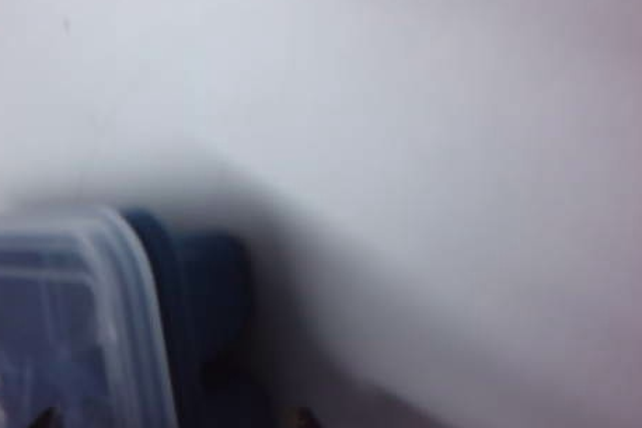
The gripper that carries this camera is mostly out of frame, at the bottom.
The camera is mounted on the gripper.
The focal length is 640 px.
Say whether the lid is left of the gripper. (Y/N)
Y
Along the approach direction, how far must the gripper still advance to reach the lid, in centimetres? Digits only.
2
